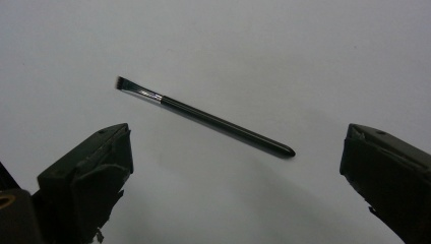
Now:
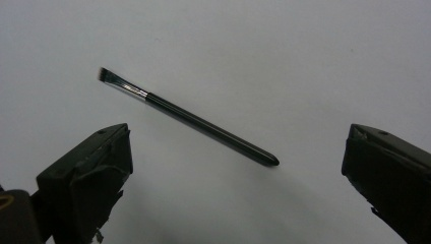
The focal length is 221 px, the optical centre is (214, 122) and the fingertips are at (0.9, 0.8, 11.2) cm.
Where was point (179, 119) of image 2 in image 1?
[194, 119]
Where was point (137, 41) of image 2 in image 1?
[151, 51]
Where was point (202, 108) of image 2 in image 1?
[216, 107]
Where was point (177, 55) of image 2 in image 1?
[188, 62]
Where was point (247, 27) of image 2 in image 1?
[253, 34]
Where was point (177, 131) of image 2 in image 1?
[192, 130]
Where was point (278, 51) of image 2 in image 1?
[284, 52]
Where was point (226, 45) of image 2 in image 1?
[234, 50]
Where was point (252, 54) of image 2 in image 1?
[260, 57]
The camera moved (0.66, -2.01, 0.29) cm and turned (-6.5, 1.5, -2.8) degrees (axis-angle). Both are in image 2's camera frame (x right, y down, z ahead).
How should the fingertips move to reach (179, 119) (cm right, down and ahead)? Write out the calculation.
In image 1: (194, 119)
Lens distortion: small
Corrected for the turn = (194, 119) rotated by (6.5, -1.5, 2.8) degrees = (189, 93)
Disparity in y = 93 - 119 = -26 px
Pixels from centre = 93 - 122 = -29 px
Depth = (focal length * move down - pixels from centre * move ahead) / disparity = (221 * (-2.01) - (-29) * 0.29) / (-26) = (-444.21 - (-8.41)) / (-26) = -435.8 / (-26) = 16.8 cm
Right of the camera = (x - centre x) * depth / focal length = (179 - 214) * 16.8 / 221 = -2.7 cm
Down from the camera = (y - centre y) * depth / focal length = (119 - 122) * 16.8 / 221 = -0.2 cm
Offset = (right, down, depth) - fingertips = (-2.7, -0.2, 16.8) - (0.9, 0.8, 11.2) = (-3.6, -1.0, 5.6) cm
Is that point where the fingertips would close? no
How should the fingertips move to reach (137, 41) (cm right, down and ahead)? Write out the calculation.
In image 1: (151, 51)
Lens distortion: small
Corrected for the turn = (151, 51) rotated by (6.5, -1.5, 2.8) degrees = (146, 18)
Disparity in y = 18 - 41 = -23 px
Pixels from centre = 18 - 122 = -104 px
Depth = (focal length * move down - pixels from centre * move ahead) / disparity = (221 * (-2.01) - (-104) * 0.29) / (-23) = (-444.21 - (-30.16)) / (-23) = -414.05 / (-23) = 18.0 cm
Right of the camera = (x - centre x) * depth / focal length = (137 - 214) * 18.0 / 221 = -6.3 cm
Down from the camera = (y - centre y) * depth / focal length = (41 - 122) * 18.0 / 221 = -6.6 cm
Offset = (right, down, depth) - fingertips = (-6.3, -6.6, 18.0) - (0.9, 0.8, 11.2) = (-7.2, -7.4, 6.8) cm
Is that point where the fingertips would close? no
